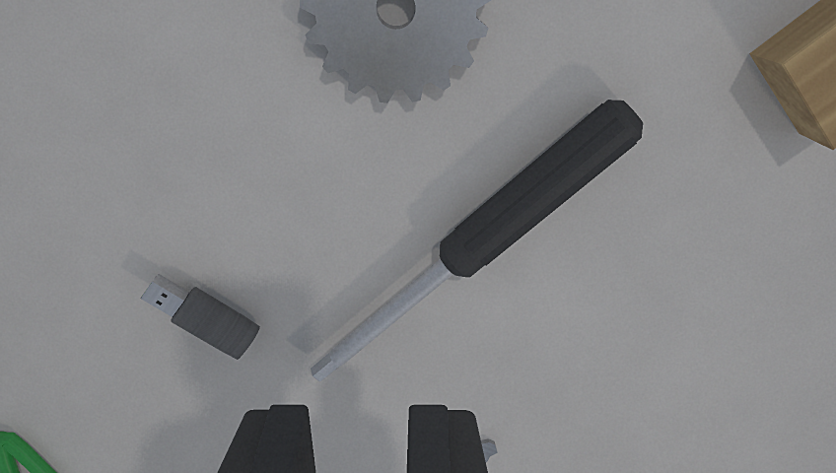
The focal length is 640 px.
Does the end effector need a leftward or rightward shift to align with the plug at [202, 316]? Left.
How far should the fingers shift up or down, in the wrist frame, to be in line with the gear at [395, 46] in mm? Up 42 mm.
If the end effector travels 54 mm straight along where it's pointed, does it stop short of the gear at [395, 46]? Yes.
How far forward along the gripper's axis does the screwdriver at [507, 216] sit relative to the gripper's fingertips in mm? 96 mm.
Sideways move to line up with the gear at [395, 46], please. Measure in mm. Right 2 mm.
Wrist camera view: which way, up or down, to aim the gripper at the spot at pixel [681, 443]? Down.
